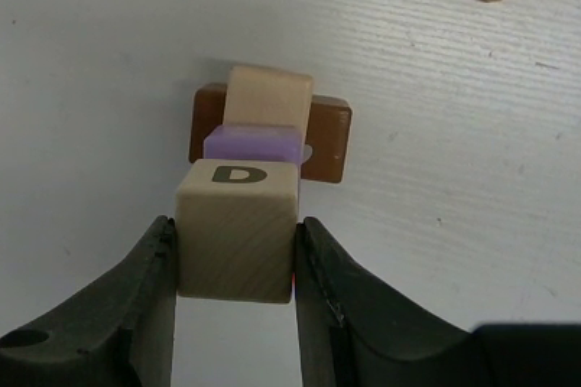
Input: Looking at the picture, what's the actual width of the light tan block at [234, 204]? Use metres. Roughly is fine.
Output: My estimate is 0.03 m.
Input: please estimate depth for the light tan block at [234, 204]
Use metres. Roughly is fine.
Output: Roughly 0.14 m from the viewpoint.
Input: Along the viewing direction, how far away is the purple cube? Use metres. Roughly is fine.
Output: Roughly 0.17 m.
Input: What's the length of the vector from the dark brown block at [331, 114] to the purple cube at [263, 143]? Use metres. Roughly is fine.
Output: roughly 0.05 m
